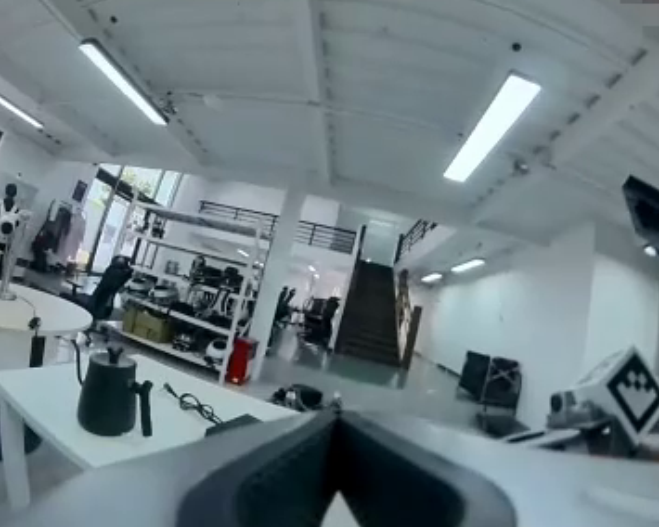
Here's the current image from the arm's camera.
quick q: point (x=238, y=227) farther from cam than point (x=491, y=262)? Format: JSON
Answer:
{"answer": false}
Relative to point (x=392, y=88), how far back does point (x=550, y=342) sit? Report lengths in meters. Round it. Format: JSON
Answer:
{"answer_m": 1.0}
Distance of point (x=537, y=171) from the lens? Report lengths in meters. Round it. Format: JSON
Answer:
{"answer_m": 2.1}
What distance separates point (x=140, y=297) from the camera? Report lengths in meters. Round it. Format: JSON
Answer:
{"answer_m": 3.2}
Checking: how far is point (x=539, y=249) from my camera right now? Report lengths in meters. Round it. Format: JSON
Answer:
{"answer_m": 3.7}
